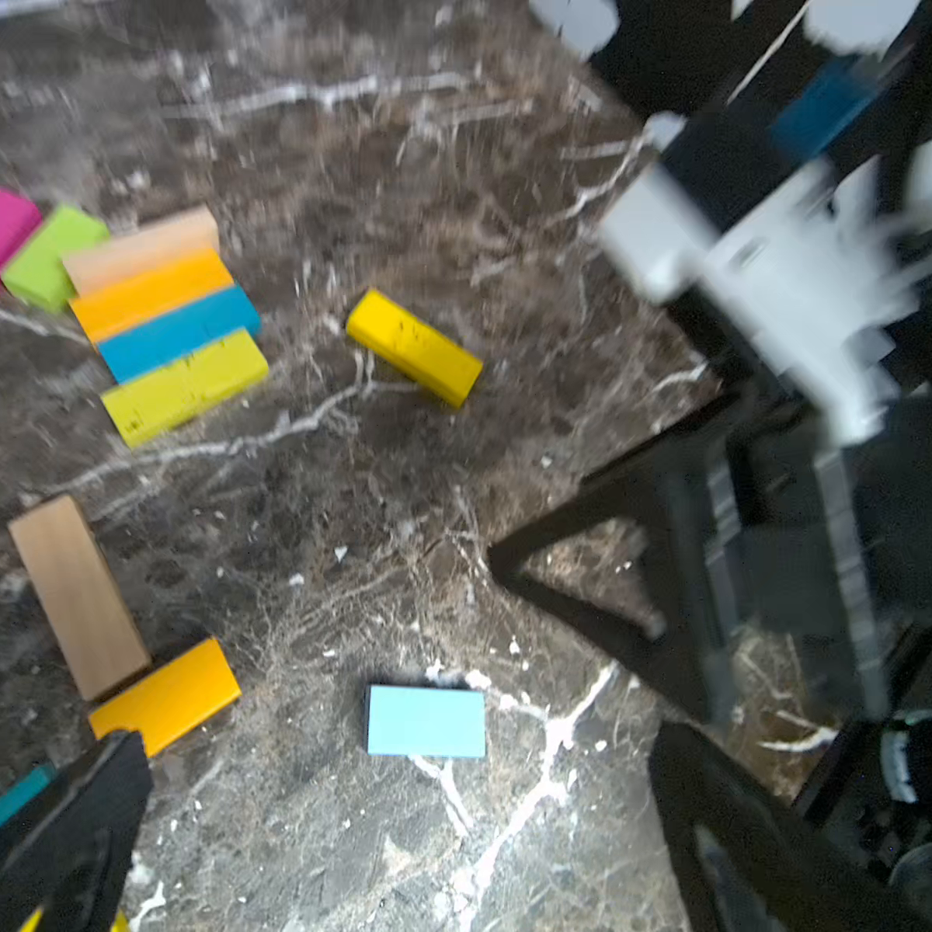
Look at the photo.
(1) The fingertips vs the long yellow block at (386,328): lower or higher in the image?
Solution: lower
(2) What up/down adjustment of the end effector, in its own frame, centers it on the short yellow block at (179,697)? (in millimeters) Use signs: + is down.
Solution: 114
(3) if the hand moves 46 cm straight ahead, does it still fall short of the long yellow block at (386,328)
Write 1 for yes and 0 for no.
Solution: 0
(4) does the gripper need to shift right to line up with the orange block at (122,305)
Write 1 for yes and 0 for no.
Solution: 0
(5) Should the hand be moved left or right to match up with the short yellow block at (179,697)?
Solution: left
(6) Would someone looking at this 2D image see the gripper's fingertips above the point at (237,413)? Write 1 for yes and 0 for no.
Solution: 0
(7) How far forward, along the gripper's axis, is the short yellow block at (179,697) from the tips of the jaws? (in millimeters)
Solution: 104
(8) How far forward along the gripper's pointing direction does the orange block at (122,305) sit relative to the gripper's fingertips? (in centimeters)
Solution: 25.2
